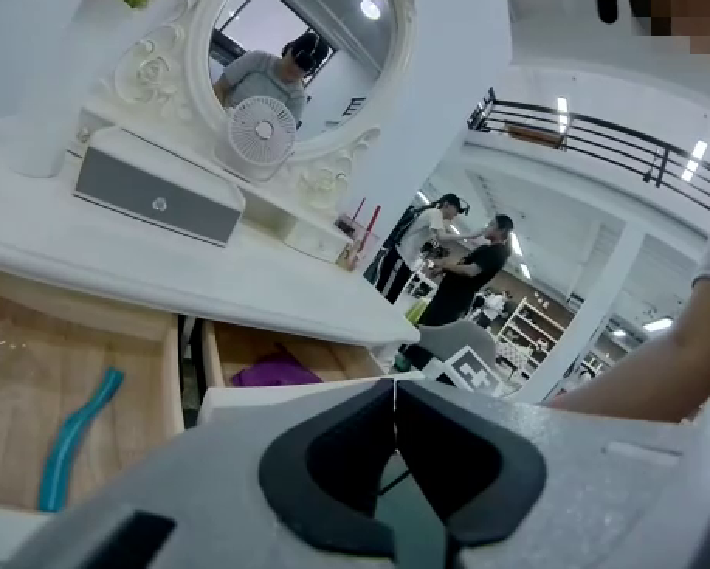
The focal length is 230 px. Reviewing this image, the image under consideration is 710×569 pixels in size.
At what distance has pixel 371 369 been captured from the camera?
47.5 centimetres

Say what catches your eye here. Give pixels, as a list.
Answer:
- oval mirror (295, 53)

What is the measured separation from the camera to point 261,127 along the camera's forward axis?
16.90 inches

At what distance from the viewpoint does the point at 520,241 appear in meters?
3.924

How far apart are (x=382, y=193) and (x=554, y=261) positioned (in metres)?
4.540

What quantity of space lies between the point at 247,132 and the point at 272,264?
28.0 cm

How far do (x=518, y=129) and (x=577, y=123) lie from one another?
2.889 feet

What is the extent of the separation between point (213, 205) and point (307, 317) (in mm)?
221

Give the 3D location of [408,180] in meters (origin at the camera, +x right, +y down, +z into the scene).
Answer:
(0.196, -0.397, 0.822)

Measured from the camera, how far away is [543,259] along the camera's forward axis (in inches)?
143.43

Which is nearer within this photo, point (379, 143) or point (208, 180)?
point (208, 180)

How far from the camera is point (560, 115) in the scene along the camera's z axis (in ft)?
6.591

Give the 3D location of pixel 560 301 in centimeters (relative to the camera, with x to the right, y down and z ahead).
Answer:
(398.1, 41.8, 354.3)

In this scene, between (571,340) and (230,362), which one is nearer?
(230,362)

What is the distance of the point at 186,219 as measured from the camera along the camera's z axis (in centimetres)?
31.1

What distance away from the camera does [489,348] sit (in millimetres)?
1063

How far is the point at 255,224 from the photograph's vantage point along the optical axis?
0.569m
